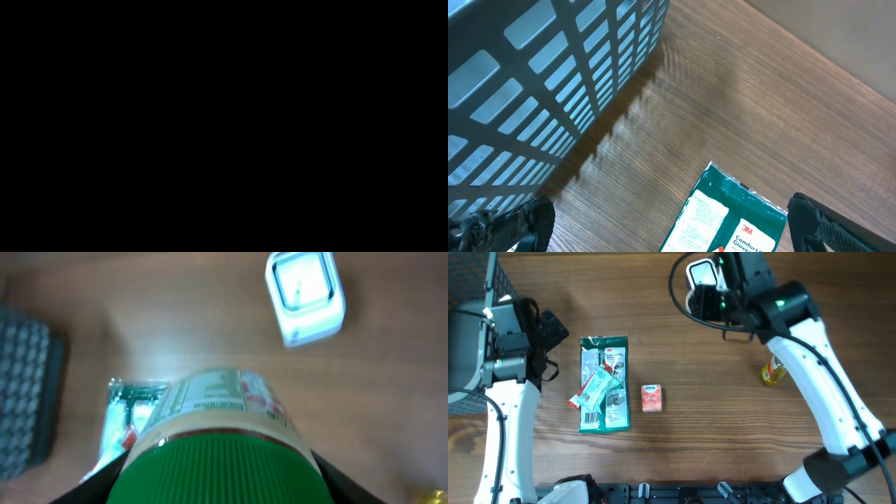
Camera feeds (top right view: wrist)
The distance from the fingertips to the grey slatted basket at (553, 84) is 11.4 cm.
